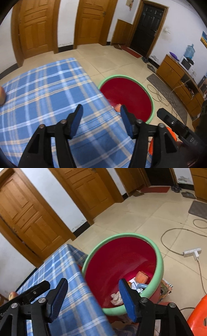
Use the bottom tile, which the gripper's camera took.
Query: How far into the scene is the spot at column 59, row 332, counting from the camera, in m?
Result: The camera is 0.164 meters from the spot at column 59, row 332.
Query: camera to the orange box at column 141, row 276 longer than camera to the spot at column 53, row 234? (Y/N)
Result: N
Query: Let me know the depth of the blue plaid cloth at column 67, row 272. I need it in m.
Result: 0.311 meters, roughly.
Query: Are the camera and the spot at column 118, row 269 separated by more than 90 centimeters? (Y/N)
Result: N
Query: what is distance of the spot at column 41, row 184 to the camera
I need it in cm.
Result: It's roughly 115.5 centimeters from the lens.
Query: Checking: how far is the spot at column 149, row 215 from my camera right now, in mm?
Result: 1258 millimeters.
